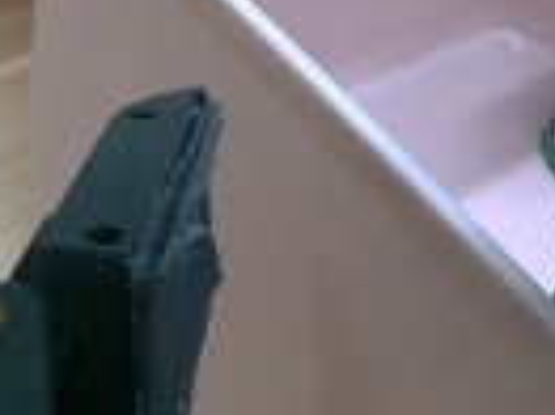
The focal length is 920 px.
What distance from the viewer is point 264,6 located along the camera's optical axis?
241 mm

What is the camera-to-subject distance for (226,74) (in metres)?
0.111

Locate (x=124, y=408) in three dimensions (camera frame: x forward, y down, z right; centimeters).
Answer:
(7.6, 1.6, -1.2)

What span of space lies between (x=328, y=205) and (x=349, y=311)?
0.051 ft

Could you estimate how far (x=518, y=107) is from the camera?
312mm

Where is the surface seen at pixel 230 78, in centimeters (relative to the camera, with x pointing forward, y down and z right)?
(11.1, -1.6, -0.6)

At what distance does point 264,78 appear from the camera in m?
0.101

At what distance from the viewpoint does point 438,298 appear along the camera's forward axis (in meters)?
0.095

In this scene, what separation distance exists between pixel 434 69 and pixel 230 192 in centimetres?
20.1

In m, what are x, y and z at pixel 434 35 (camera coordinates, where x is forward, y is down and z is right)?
(0.314, -0.060, 0.055)

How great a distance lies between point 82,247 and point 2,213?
0.577 feet

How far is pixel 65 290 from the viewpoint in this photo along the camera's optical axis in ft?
0.242

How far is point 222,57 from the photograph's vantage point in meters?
0.110

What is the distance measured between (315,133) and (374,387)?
0.034m

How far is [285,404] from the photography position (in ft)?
0.495

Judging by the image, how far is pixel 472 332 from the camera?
0.093 m
